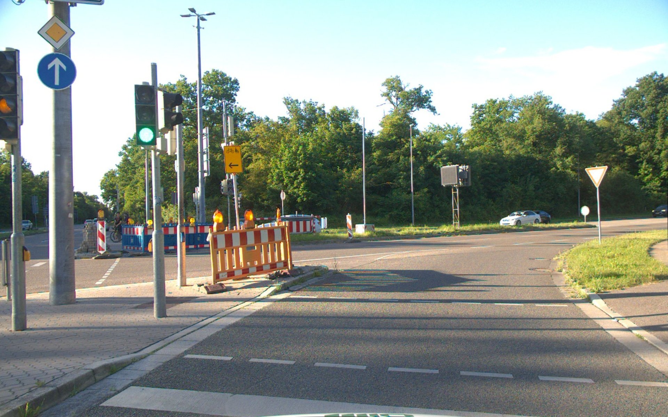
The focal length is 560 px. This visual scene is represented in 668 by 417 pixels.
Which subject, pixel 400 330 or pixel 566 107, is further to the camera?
pixel 566 107

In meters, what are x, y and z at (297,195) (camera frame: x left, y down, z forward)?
(4.08, -0.91, 55.11)

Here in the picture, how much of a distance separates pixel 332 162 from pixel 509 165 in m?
24.6

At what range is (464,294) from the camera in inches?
399

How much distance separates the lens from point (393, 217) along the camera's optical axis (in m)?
59.3

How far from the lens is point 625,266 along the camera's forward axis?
508 inches

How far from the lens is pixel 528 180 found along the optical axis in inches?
2829

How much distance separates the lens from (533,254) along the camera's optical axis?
18.3 metres

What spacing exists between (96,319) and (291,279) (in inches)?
165

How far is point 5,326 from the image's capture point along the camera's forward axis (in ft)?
25.0

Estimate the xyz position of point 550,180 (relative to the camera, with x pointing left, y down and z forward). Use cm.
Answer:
(-2789, -315, 7426)

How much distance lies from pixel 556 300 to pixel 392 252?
10.1m

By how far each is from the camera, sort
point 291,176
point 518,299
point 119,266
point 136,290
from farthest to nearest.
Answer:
point 291,176, point 119,266, point 136,290, point 518,299

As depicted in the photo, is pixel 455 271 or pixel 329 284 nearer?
pixel 329 284

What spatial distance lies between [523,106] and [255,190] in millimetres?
40568

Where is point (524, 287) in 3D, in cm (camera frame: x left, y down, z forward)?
(-362, 154, 1096)

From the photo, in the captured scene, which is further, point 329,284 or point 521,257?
point 521,257

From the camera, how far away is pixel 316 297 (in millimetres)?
9561

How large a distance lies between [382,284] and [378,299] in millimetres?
1835

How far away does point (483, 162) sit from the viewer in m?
72.5

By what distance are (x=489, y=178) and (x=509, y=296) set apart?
6359cm

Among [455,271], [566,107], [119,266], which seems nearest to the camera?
[455,271]

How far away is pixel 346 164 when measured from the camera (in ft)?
221
